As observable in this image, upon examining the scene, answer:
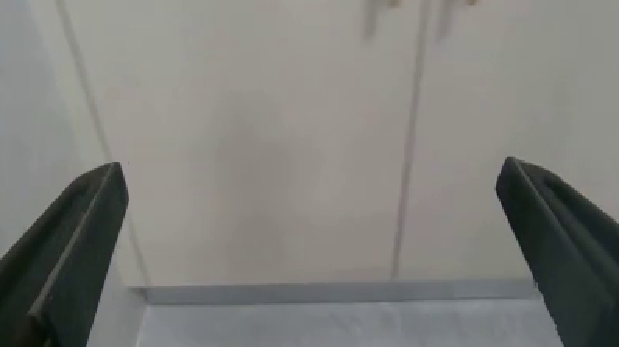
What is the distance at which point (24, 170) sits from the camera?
1.778ft

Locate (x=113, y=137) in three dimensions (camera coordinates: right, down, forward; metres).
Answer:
(-0.259, -0.047, 0.658)

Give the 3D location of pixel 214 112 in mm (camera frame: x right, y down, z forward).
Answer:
(-121, -76, 643)

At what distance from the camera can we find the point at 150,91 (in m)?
0.623

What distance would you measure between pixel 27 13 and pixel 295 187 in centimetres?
38.9

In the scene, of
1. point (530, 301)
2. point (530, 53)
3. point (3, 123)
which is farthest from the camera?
point (530, 301)

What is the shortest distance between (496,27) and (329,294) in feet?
1.723

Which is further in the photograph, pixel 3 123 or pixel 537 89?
pixel 537 89

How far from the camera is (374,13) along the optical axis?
581 mm

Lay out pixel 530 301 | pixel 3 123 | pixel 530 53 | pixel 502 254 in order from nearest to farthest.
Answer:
pixel 3 123 < pixel 530 53 < pixel 502 254 < pixel 530 301

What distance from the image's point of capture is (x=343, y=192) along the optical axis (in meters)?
0.724

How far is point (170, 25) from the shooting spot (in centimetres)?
57.9

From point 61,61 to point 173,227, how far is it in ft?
0.917

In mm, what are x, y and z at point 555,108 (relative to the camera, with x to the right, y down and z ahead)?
(307, -81, 661)

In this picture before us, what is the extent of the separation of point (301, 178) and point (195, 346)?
0.371 meters

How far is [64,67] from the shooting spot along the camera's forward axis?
601 millimetres

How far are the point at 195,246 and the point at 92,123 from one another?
0.241 metres

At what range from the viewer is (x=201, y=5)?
0.568 metres

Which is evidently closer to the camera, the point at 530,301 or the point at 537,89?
the point at 537,89

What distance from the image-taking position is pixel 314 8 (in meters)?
0.574

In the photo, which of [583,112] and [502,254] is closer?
[583,112]

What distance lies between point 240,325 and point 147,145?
1.267 feet

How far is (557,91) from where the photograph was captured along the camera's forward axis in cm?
64.7
